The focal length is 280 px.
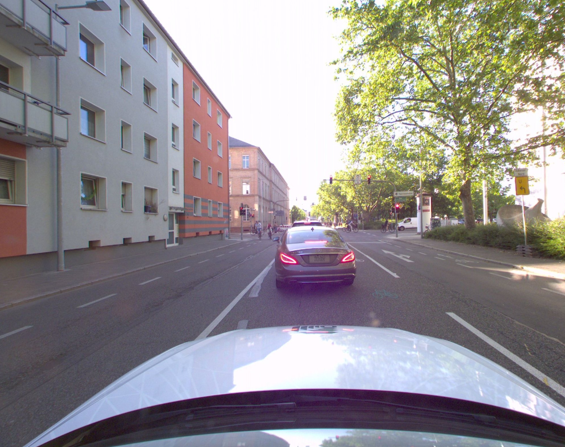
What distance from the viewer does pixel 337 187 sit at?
6492cm

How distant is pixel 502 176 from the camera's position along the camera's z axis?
53.3 ft

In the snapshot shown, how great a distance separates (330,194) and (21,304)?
217ft

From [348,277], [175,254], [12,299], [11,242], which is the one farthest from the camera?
[175,254]

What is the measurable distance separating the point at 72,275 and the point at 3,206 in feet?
8.23

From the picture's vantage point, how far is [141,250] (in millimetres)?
14757

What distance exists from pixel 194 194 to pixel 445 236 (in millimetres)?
17722

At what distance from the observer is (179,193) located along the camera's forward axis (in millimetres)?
18494

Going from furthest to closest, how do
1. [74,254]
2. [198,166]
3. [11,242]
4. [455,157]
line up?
[198,166], [455,157], [74,254], [11,242]

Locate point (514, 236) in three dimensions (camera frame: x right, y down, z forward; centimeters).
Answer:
(1003, 58, 1106)

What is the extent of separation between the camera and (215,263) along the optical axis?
1159cm

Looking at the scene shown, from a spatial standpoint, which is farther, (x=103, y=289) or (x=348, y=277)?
(x=103, y=289)

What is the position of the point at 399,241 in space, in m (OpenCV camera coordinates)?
(9.23, 1.37, 20.99)

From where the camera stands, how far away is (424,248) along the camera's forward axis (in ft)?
50.2

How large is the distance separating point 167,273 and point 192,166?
12.4m

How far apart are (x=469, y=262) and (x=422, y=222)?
729 inches

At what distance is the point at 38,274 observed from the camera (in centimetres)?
941

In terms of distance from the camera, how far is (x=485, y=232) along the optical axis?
13.2 m

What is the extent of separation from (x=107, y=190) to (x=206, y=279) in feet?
23.4

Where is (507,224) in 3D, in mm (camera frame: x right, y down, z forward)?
(10096, 66, 11456)

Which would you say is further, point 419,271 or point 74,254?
point 74,254

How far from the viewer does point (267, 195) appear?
180ft

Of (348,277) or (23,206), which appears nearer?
(348,277)
